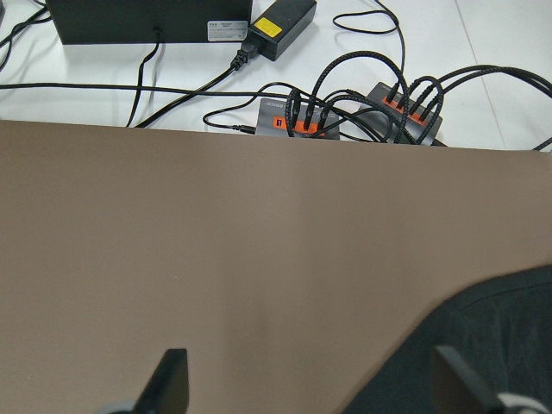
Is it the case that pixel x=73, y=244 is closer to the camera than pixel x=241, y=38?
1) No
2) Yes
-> 2)
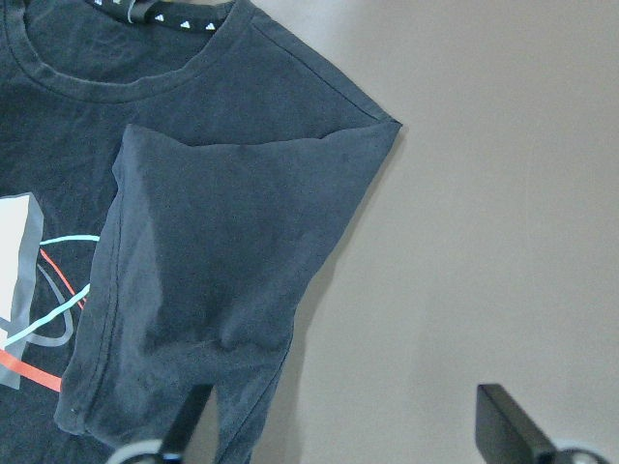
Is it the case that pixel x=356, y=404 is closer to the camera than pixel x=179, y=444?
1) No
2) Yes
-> 1)
